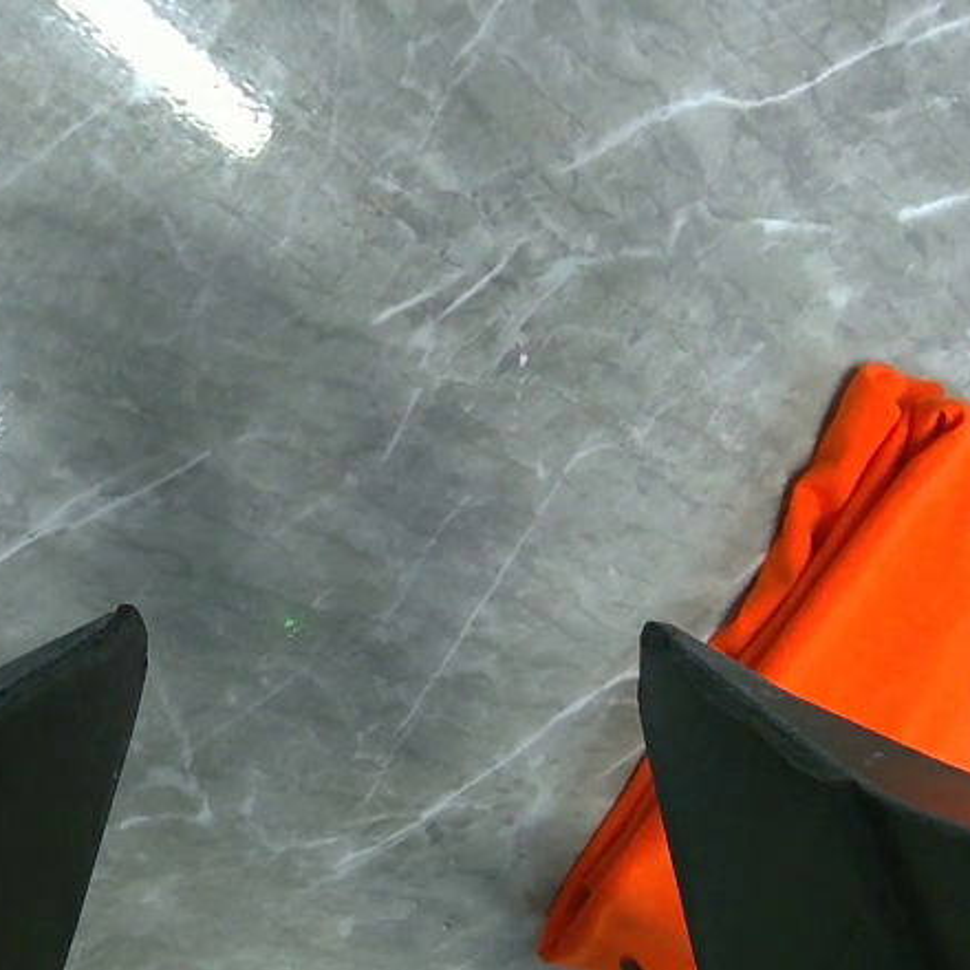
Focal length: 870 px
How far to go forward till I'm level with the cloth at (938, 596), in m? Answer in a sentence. The along-axis distance from the fingertips to the cloth at (938, 596) works out to 0.072 m.
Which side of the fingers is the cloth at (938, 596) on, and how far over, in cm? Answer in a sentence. Relative to the jaws, the side-to-side position of the cloth at (938, 596) is 16.1 cm right.
